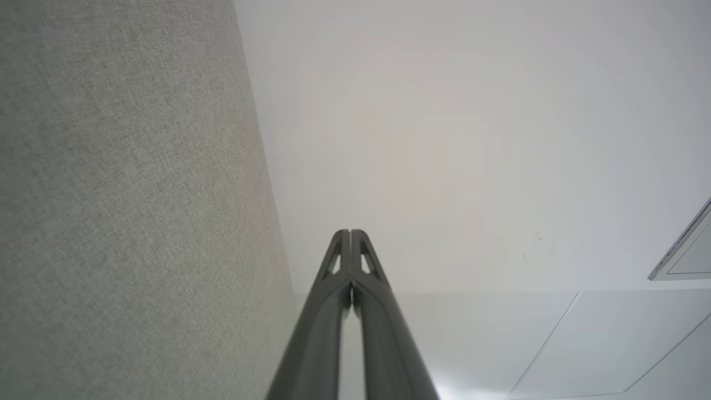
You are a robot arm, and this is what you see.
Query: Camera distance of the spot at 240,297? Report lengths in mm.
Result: Somewhere near 289mm.
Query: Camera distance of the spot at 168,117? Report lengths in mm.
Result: Somewhere near 187mm.
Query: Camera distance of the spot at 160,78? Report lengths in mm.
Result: Somewhere near 181mm.
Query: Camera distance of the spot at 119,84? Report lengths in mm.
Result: Somewhere near 149mm.
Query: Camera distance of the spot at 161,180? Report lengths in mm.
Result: Somewhere near 179mm.
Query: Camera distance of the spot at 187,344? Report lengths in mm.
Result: Somewhere near 202mm.
